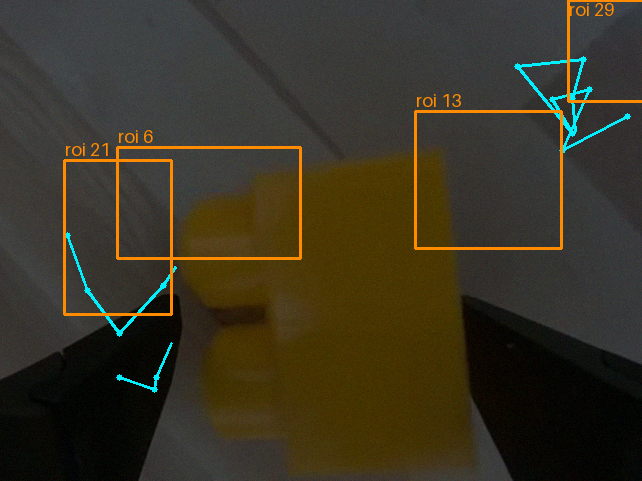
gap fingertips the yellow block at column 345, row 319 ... 2 centimetres
